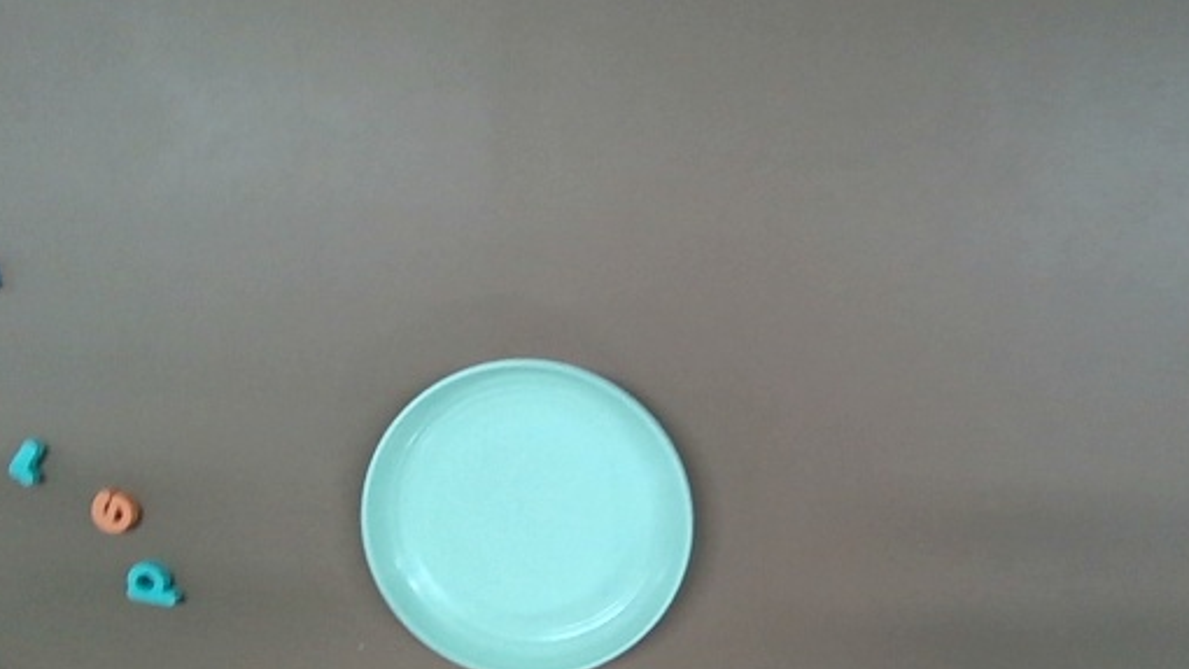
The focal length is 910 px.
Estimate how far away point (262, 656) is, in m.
0.591
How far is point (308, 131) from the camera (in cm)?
52.2
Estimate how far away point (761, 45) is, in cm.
50.6
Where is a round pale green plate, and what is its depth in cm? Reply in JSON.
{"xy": [528, 493], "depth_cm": 55.7}
